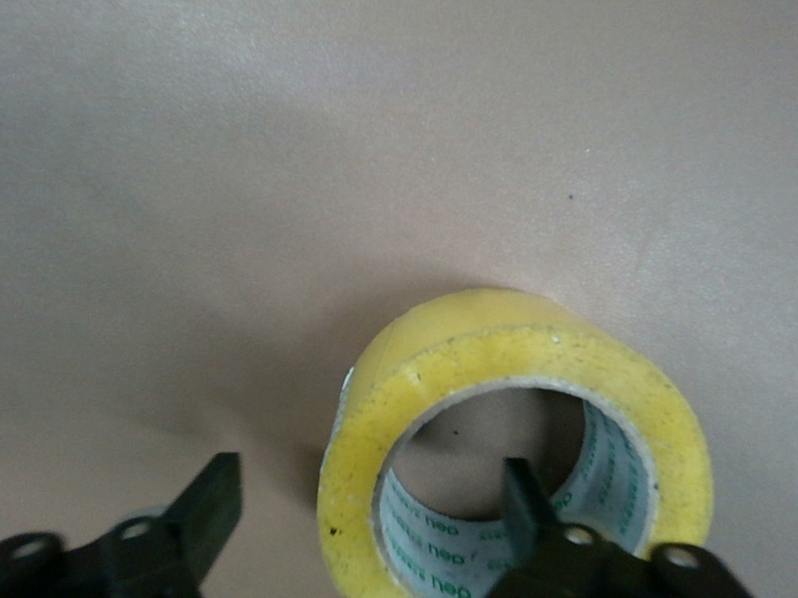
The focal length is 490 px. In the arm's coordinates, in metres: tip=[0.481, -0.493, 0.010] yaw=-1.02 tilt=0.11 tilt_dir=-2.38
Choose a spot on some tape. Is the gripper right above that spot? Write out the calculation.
Tape: at (499, 361)
Where the gripper would land: (372, 486)
Error right in the picture ≈ 0.034 m
Error up in the picture ≈ 0.057 m
Picture right, in the arm's axes = (cos(yaw), sin(yaw)) = (cos(-1.02), sin(-1.02)) = (0.523, -0.852)
Picture up, in the arm's axes = (-sin(yaw), cos(yaw)) = (0.852, 0.523)
Move = error right × picture right + error up × picture up = 0.034 × (0.523, -0.852) + 0.057 × (0.852, 0.523) = (0.066, 0.001) m
Goal = tip + move = (0.481, -0.493) + (0.066, 0.001) = (0.547, -0.492) m
Length of the move = √(0.066² + 0.001²) = 0.066 m
Lined up (within 0.02 m)? 0.066 ≥ 0.02, so no
